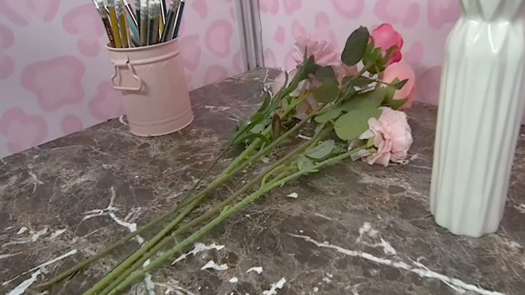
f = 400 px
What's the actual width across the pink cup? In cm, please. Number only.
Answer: 8.5
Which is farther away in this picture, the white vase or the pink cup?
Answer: pink cup
